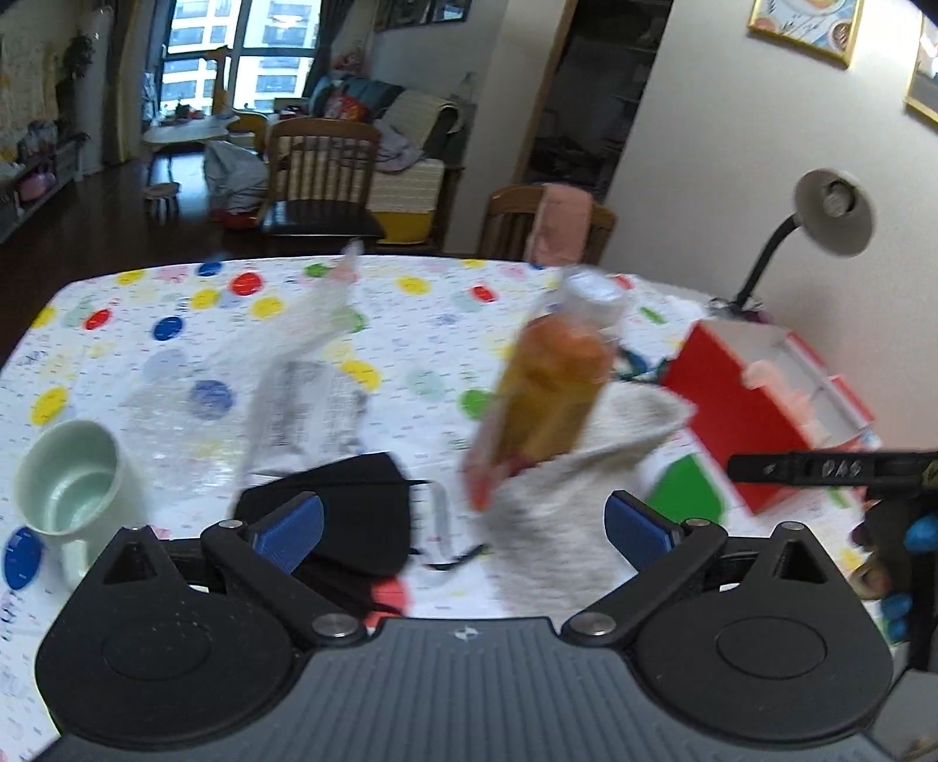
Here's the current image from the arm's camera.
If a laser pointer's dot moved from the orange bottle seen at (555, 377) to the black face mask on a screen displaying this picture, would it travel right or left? left
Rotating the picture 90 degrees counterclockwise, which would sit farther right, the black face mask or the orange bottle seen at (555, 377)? the black face mask
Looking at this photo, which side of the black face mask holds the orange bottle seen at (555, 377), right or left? right
